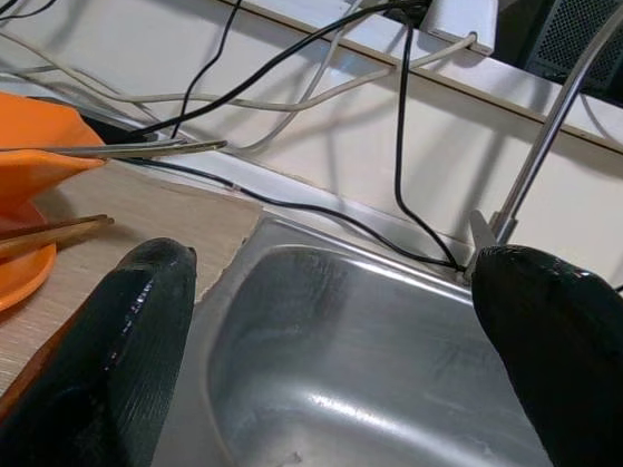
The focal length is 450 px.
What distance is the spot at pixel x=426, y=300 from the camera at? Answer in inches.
Approx. 18.4 in.

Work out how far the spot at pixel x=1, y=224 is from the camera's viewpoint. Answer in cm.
Approx. 19.3 cm.

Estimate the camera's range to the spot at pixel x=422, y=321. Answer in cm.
Approx. 47.0 cm.

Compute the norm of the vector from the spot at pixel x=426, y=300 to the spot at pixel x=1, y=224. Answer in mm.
Approx. 380 mm.

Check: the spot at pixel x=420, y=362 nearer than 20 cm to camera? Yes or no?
No.

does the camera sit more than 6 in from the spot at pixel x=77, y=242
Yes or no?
Yes.

